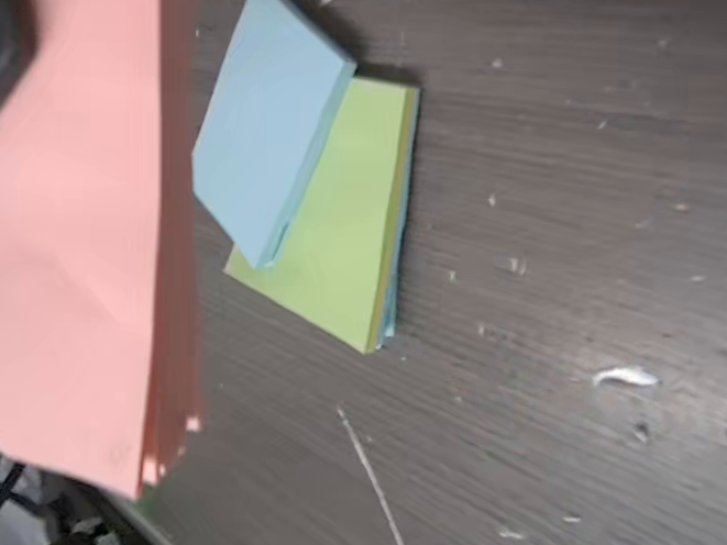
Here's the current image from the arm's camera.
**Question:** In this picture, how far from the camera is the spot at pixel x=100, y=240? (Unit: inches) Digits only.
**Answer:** 4.2

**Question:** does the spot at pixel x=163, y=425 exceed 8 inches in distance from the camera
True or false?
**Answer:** False

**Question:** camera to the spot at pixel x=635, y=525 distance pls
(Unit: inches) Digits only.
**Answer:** 7.8

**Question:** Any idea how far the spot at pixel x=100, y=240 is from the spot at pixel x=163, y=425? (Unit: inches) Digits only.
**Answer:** 1.1

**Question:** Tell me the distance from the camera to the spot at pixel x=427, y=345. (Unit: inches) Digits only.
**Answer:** 9.1

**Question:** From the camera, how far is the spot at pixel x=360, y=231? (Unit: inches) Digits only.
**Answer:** 8.9

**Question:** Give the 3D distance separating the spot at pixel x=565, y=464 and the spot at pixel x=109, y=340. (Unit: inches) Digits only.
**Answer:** 5.5

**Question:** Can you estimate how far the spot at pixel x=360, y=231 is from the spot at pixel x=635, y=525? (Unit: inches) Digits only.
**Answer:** 4.1

